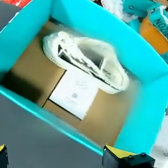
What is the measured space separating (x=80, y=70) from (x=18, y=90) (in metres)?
0.177

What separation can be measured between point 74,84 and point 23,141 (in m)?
0.218

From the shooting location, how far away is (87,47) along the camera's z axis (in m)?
0.340

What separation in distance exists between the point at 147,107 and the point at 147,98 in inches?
1.38

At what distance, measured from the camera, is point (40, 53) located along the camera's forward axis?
36.5 cm

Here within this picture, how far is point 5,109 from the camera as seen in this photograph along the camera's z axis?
304 millimetres

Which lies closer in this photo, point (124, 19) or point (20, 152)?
point (20, 152)

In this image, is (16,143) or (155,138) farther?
(16,143)

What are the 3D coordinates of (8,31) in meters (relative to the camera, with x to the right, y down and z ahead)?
(-0.143, -0.111, 0.215)

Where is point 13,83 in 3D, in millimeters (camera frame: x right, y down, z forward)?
(-192, -7, 324)

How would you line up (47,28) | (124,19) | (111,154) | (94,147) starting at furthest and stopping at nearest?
1. (124,19)
2. (47,28)
3. (94,147)
4. (111,154)

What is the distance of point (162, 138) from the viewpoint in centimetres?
89.5

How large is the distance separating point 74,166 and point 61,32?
0.376 metres

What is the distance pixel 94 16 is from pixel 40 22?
6.14 inches

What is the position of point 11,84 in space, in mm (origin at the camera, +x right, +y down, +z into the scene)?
(-198, -2, 321)

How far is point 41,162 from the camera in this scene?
11.89 inches

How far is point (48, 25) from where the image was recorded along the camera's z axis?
38.9 centimetres

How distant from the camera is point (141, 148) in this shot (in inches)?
10.84

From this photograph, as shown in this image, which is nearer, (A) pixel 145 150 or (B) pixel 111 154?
(B) pixel 111 154

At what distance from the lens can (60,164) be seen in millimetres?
318

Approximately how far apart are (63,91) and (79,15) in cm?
22.2

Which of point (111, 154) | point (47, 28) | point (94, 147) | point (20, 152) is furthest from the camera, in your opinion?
point (47, 28)

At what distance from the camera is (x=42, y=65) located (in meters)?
0.361
